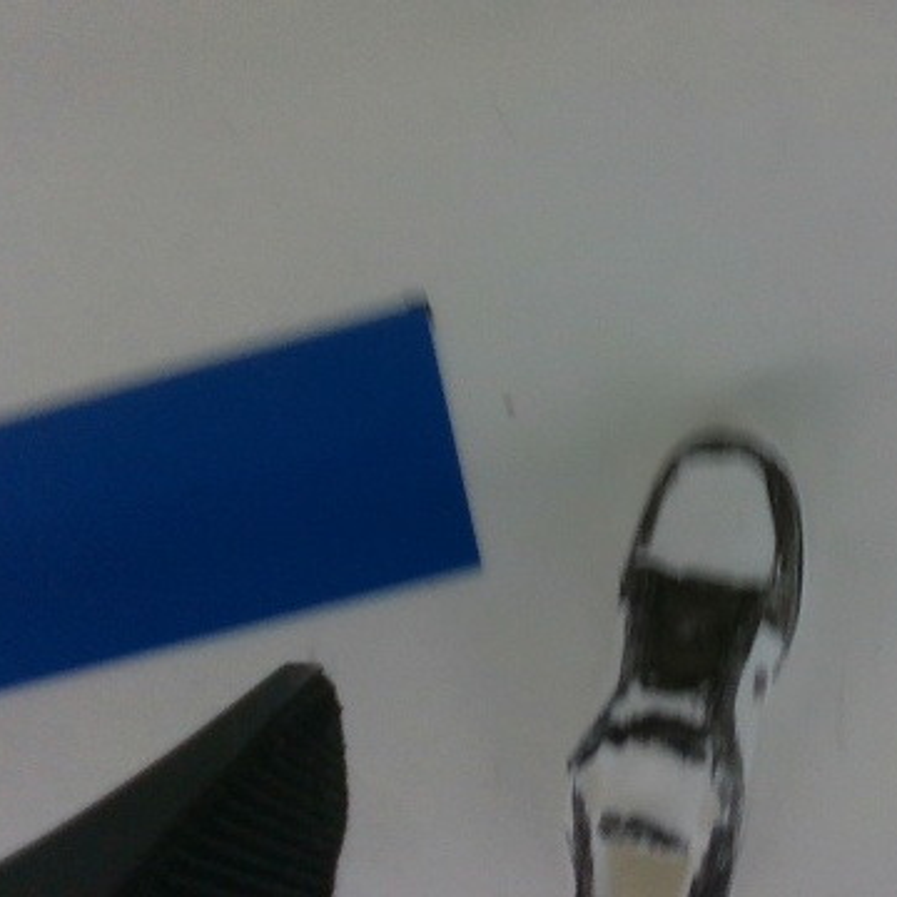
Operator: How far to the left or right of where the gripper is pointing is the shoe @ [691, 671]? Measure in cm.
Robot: Right: 1.4 cm
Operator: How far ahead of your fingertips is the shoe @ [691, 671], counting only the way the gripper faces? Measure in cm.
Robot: 15.6 cm
